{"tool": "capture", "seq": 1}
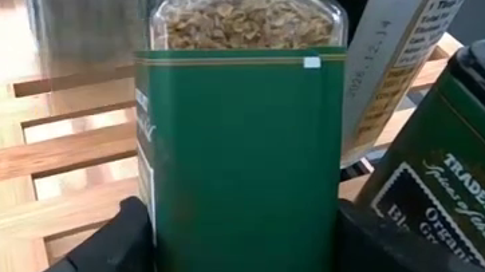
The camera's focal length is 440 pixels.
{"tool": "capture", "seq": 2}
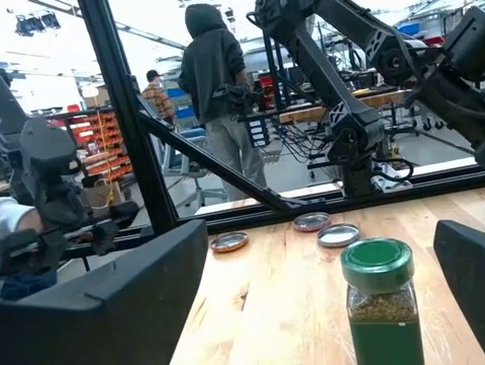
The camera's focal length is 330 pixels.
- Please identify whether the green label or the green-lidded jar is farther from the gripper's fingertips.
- The green label
